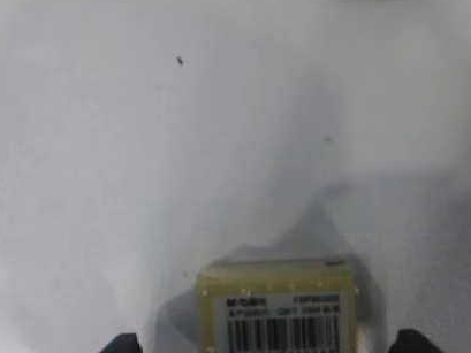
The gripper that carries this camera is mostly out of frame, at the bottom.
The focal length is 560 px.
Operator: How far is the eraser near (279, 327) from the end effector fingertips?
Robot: The gap is 1.2 cm.
